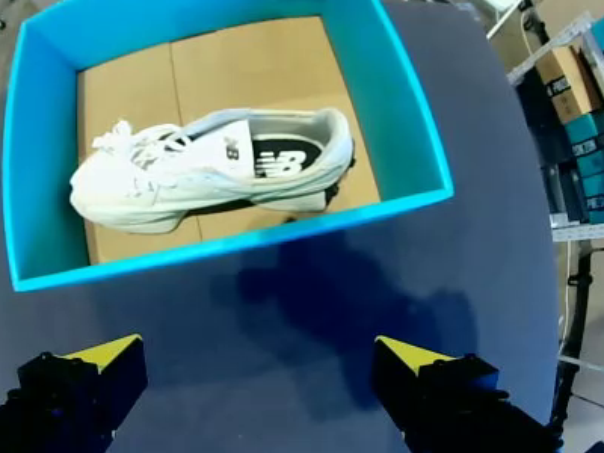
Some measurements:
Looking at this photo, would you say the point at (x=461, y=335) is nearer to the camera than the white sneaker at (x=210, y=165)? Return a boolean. false
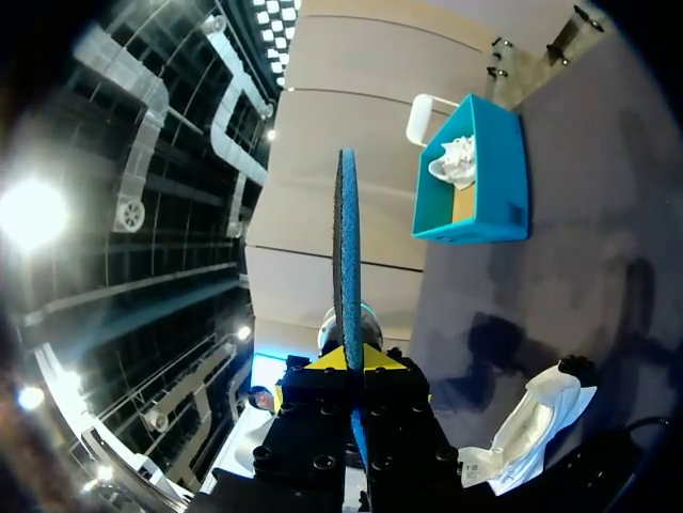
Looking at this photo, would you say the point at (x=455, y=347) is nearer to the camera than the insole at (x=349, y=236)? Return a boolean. false
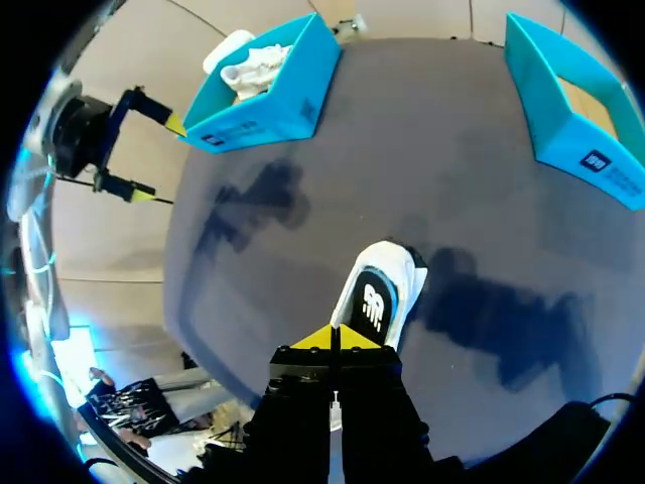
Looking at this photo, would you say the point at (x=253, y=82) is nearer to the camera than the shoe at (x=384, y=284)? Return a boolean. false
